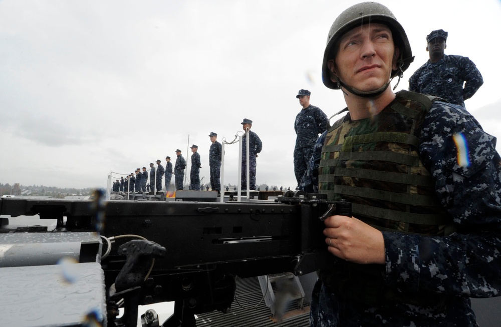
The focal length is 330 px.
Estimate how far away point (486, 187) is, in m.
0.782
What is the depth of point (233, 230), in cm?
97.6
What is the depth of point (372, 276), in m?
0.949
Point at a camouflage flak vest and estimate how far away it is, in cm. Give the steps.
Position in the image: (384, 169)
Edge pixels: (348, 114), (413, 233)
Apparent size = sqrt((413 - 348)^2 + (233 - 114)^2) = 136 px
Actual size ≈ 40.0 cm
Depth = focal length * actual size / apparent size = 330 * 40.0 / 136 = 97.1 cm
